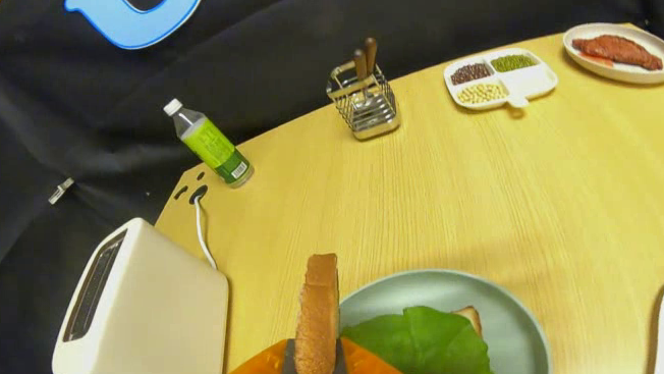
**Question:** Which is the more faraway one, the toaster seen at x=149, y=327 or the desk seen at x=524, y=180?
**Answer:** That would be the desk.

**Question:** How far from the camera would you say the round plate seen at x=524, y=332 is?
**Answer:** It's 18.8 centimetres away.

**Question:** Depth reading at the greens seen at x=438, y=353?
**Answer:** Its depth is about 19.4 centimetres.

